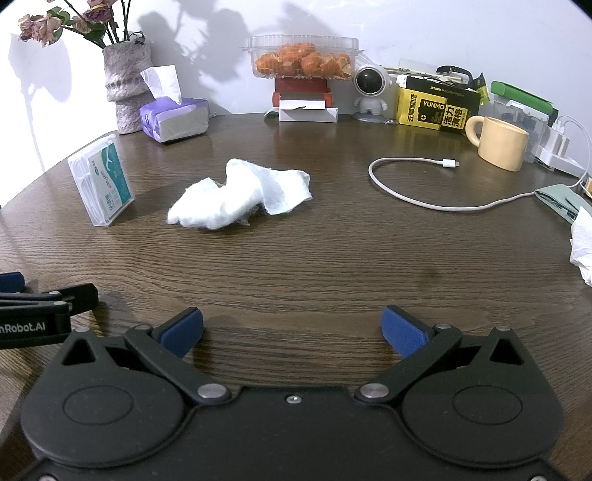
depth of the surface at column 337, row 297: 16.9 centimeters
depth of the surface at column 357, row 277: 18.4 centimeters
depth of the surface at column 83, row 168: 19.6 centimeters
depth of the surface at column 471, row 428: 3.8 centimeters
